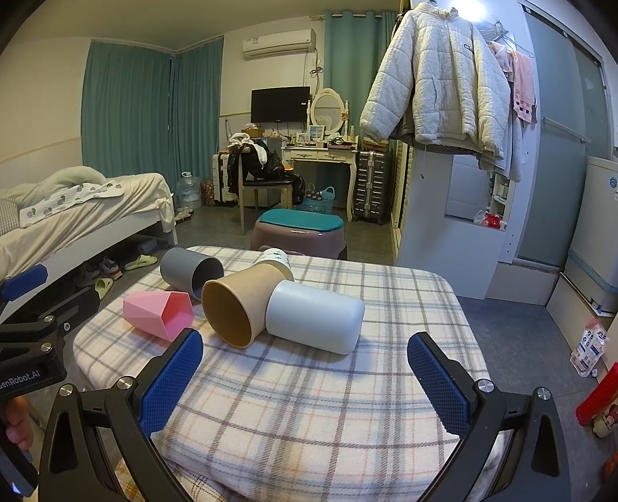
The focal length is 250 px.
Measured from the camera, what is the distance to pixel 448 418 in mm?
61

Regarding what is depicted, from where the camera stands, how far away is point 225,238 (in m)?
1.929

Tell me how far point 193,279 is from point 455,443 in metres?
0.404

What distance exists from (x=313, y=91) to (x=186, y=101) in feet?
6.351

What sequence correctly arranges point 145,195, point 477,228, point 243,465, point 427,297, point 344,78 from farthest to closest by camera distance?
point 344,78 → point 145,195 → point 477,228 → point 427,297 → point 243,465

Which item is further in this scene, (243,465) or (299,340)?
(299,340)

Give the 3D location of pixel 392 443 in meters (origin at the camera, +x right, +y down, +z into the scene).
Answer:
(0.076, 0.172, 0.160)

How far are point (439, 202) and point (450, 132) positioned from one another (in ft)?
1.224

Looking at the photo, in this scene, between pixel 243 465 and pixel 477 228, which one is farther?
pixel 477 228

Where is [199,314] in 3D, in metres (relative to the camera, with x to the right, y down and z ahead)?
(-0.160, 0.092, 0.325)

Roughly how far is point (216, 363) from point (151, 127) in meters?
3.689

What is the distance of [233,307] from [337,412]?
191 mm

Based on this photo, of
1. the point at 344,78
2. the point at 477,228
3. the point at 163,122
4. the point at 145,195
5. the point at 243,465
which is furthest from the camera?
the point at 163,122

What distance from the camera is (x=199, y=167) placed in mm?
3140

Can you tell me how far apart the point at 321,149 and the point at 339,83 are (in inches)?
35.26

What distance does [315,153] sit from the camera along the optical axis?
2256 millimetres

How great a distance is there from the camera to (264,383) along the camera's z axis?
229mm

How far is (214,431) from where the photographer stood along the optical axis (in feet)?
0.551

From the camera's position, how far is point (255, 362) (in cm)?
25.5

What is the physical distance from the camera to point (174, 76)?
8.534ft

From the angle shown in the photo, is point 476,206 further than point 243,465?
Yes

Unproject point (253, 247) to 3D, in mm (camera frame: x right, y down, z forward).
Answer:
(-204, -13, 887)

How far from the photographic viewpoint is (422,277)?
43.8cm
